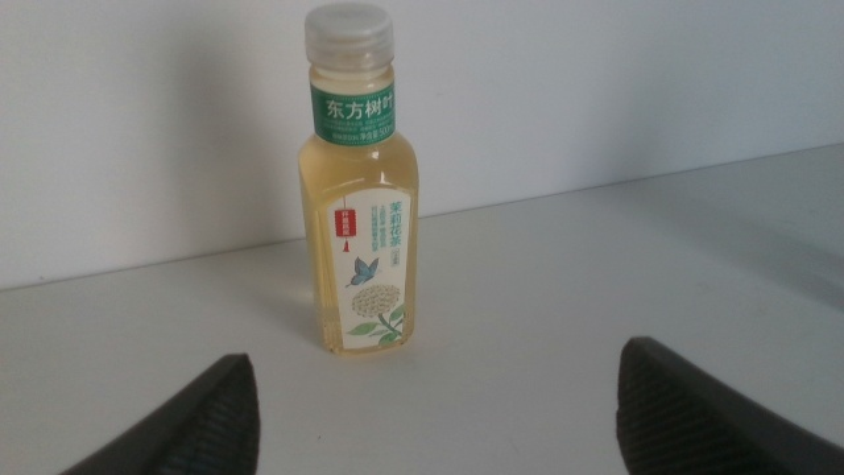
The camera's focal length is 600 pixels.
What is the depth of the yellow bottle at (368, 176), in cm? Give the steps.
Physical span: about 5.8 cm
Endpoints: (301, 183), (417, 172)
Apparent span = sqrt((417 - 301)^2 + (183 - 172)^2) = 117 px
Distance = focal length * physical span / apparent span = 600 * 5.8 / 117 = 29.7 cm
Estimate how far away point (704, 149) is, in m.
0.540
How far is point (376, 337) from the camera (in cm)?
36.1
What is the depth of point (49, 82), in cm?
33.4
